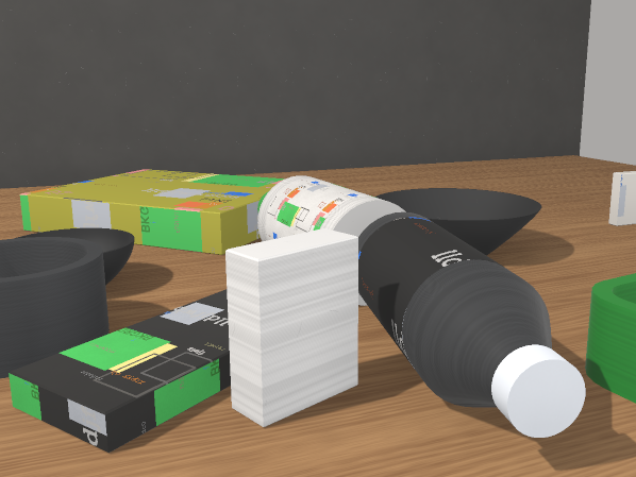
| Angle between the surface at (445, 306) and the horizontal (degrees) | 53° |
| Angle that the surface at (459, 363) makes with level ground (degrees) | 88° |
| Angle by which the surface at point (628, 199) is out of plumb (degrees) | 0° |
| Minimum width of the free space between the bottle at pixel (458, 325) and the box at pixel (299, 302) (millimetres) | 17 mm |
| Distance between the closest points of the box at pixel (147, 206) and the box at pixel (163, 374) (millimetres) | 133 mm |
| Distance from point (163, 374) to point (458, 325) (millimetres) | 127 mm |
